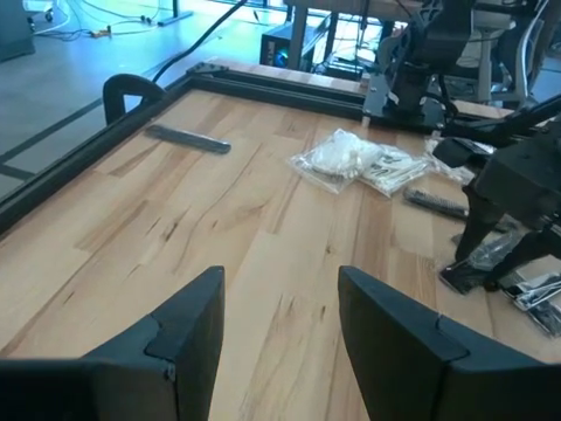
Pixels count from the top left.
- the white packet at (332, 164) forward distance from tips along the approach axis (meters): 0.362
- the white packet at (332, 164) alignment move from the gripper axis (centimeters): right by 8.7, then down by 4.6
